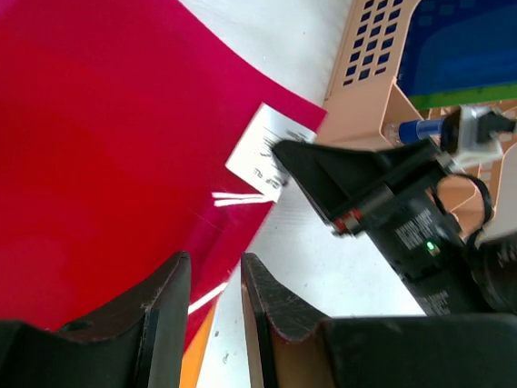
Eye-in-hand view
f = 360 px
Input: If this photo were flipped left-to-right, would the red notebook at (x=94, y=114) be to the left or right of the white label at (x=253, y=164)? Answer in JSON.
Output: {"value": "right"}
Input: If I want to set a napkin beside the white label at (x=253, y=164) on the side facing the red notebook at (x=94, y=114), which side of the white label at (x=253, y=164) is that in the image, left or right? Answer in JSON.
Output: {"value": "left"}
